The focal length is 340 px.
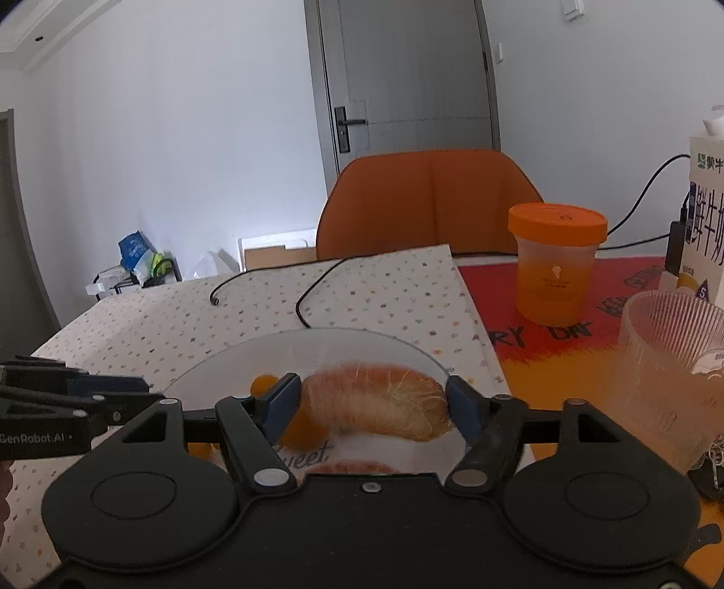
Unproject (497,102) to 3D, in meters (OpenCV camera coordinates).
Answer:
(0.612, -0.968, 1.370)

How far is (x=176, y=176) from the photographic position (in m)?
1.581

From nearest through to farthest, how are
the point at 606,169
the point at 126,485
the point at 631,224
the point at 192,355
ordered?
the point at 126,485, the point at 192,355, the point at 631,224, the point at 606,169

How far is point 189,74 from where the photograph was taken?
1334 mm

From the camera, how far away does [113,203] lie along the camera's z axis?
1630mm

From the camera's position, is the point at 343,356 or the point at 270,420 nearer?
the point at 270,420

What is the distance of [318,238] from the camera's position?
0.636 m

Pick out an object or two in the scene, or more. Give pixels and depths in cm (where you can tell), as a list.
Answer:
- orange-lidded jar (557, 267): 27.0 cm
- ribbed glass bowl (669, 357)
- peeled citrus segment (375, 403): 12.3 cm
- plate (343, 349): 25.1 cm

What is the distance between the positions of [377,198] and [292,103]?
1161 mm

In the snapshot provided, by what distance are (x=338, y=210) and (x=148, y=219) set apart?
1687 mm

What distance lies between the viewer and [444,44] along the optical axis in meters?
1.268

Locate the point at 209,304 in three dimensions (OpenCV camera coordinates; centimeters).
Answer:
(-22.7, 0.6, 43.2)

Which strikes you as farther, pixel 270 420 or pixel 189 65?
pixel 189 65

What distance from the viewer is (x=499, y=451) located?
6.5cm

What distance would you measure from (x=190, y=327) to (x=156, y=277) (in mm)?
1621

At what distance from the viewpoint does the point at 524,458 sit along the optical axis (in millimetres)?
161

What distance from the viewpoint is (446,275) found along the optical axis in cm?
42.6

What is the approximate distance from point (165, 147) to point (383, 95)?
4.020 ft
